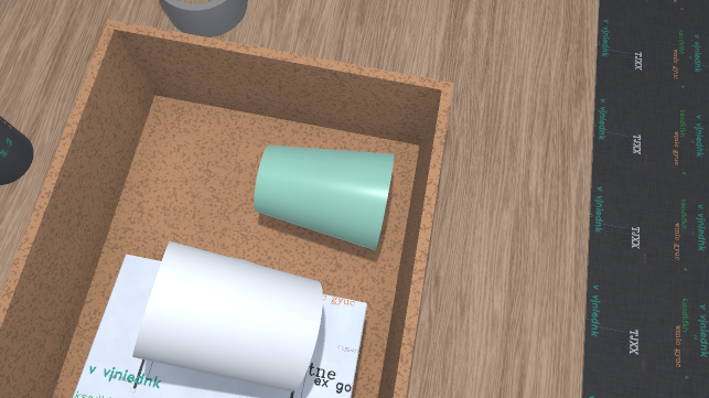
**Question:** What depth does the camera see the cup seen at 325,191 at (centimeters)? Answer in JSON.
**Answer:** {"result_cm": 46.8}

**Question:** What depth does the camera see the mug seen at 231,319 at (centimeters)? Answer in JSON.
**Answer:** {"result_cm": 35.7}

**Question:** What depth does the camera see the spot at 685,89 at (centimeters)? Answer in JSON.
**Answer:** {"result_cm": 131.8}

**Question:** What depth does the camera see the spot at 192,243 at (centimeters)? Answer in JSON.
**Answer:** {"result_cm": 53.2}

